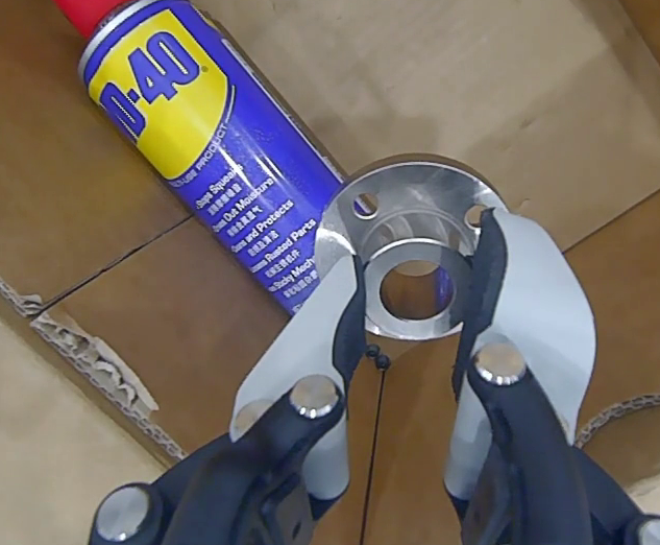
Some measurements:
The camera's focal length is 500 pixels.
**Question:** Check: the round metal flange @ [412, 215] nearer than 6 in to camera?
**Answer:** Yes

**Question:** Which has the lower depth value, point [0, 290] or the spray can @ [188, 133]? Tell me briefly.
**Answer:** Weighing point [0, 290] against the spray can @ [188, 133] for camera distance, the nearer is point [0, 290].

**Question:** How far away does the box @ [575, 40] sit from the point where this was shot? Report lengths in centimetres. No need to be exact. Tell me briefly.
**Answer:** The distance from the camera to the box @ [575, 40] is 22 cm.

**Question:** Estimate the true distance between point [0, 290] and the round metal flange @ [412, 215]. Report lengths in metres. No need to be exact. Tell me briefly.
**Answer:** The segment joining point [0, 290] and the round metal flange @ [412, 215] has a length of 0.12 m.

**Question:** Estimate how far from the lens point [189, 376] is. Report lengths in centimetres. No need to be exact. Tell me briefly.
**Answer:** Point [189, 376] has a depth from the camera of 18 cm.

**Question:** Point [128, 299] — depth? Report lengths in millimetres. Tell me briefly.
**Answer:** Seen from the camera, point [128, 299] lies at a depth of 180 mm.

